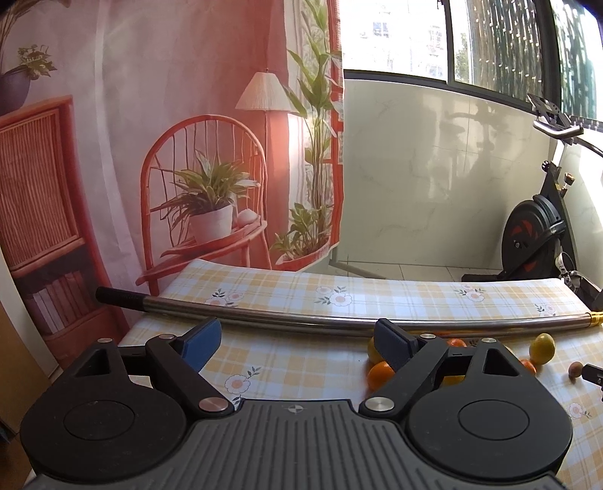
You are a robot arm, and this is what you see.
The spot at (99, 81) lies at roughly 36.9 centimetres from the camera.
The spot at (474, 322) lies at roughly 35.5 centimetres from the camera.
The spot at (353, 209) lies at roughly 141.3 centimetres from the camera.
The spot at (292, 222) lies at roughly 102.1 centimetres from the camera.
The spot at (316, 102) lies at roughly 93.1 centimetres from the camera.
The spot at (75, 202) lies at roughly 41.7 centimetres from the camera.
